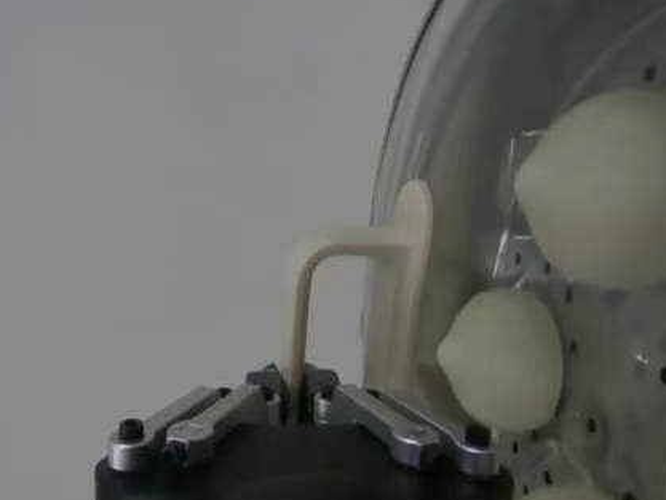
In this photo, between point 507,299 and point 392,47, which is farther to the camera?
point 392,47

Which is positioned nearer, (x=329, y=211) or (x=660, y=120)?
(x=660, y=120)

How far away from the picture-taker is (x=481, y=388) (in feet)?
0.902

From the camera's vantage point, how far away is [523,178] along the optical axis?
0.744 feet

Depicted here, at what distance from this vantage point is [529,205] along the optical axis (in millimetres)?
224

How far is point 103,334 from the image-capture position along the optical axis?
46.9 cm

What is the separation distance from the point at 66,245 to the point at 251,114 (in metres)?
0.202

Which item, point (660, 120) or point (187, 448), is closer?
point (187, 448)

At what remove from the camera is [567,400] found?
0.894 ft

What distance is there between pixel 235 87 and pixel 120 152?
0.376 feet

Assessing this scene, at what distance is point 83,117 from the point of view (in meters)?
0.424

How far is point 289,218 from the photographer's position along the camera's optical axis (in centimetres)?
47.5

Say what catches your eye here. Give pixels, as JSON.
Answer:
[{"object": "cream handle", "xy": [400, 293]}]

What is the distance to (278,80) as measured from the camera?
44.9cm

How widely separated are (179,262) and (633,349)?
0.352m

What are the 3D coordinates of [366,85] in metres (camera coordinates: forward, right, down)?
(0.462, 0.028, -0.143)

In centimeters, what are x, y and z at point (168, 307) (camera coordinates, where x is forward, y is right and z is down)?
(47.4, -15.3, 5.3)

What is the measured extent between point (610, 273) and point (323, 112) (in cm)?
30.2
